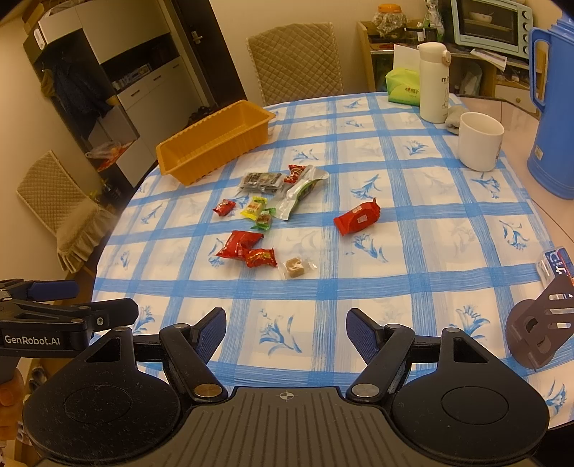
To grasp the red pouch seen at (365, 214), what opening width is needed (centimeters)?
That'd be about 3.1 centimeters.
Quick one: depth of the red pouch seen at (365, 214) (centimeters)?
The depth is 34.7 centimeters.
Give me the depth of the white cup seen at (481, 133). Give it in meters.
0.310 meters.
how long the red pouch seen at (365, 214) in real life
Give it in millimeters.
Best guess, 65 millimeters.
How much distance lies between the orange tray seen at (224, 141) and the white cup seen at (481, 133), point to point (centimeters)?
Estimated: 47.9 centimeters.
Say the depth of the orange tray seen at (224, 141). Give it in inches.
That's 20.1 inches.
